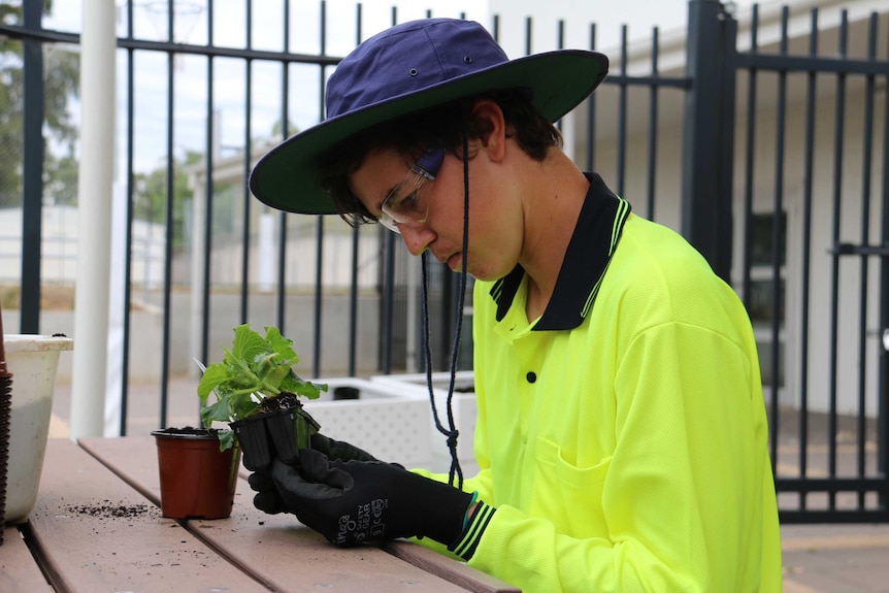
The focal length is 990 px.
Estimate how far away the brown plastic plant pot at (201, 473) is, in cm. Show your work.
Edges: (190, 427), (190, 519)
Real size ≈ 12.6 cm
Apparent size = 519 - 427 = 92 px
Distance from the camera = focal length · real size / apparent size = 990 · 12.6 / 92 = 135.6 cm
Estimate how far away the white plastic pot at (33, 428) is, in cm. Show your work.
Edges: (19, 333), (19, 522)
Real size ≈ 24.8 cm
Apparent size = 522 - 333 = 189 px
Distance from the camera = focal length · real size / apparent size = 990 · 24.8 / 189 = 129.9 cm
